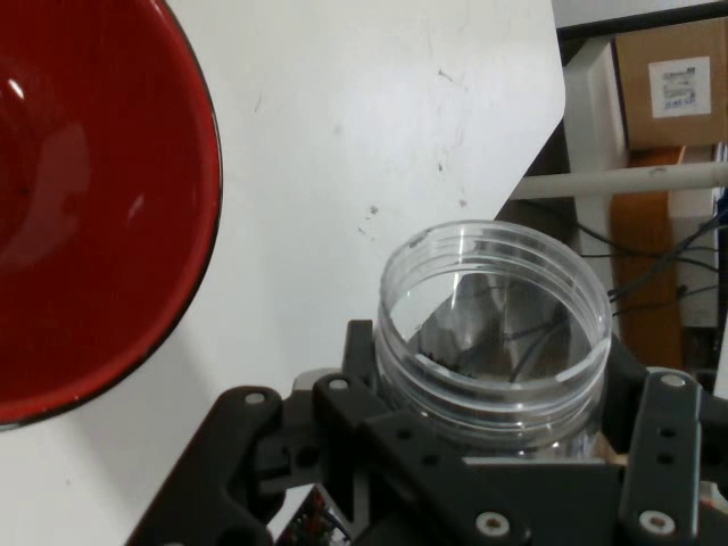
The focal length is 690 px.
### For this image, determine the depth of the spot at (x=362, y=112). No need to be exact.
17 inches

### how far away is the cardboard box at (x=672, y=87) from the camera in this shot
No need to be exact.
49 inches

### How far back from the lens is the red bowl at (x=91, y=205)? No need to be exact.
10 inches

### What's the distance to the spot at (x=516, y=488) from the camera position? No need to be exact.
5 inches

